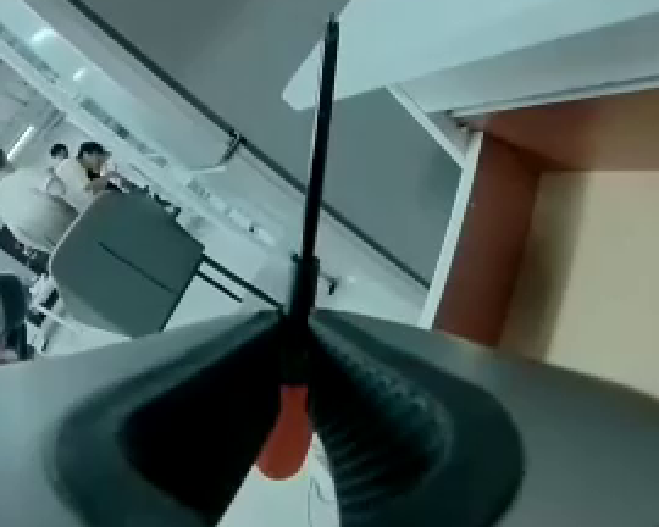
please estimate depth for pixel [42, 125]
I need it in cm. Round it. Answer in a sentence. Pixel [42, 125] appears at a camera distance of 371 centimetres.
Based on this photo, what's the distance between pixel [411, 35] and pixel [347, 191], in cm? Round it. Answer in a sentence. In the real scene, pixel [411, 35] and pixel [347, 191] are separated by 55 centimetres, point to point.
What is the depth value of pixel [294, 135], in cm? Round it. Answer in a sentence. Pixel [294, 135] sits 60 centimetres from the camera.
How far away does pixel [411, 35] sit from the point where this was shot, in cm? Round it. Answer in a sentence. The z-distance from the camera to pixel [411, 35] is 14 centimetres.
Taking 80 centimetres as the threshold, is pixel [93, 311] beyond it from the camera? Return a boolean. True
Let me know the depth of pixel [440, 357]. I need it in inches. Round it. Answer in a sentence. The camera sees pixel [440, 357] at a depth of 4 inches.
